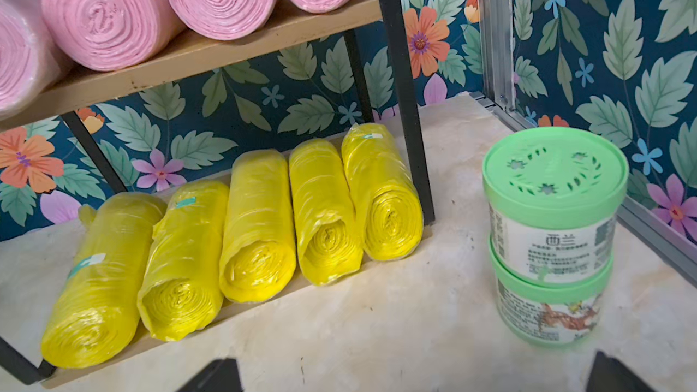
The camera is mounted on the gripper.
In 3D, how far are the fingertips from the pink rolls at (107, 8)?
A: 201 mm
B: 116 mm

A

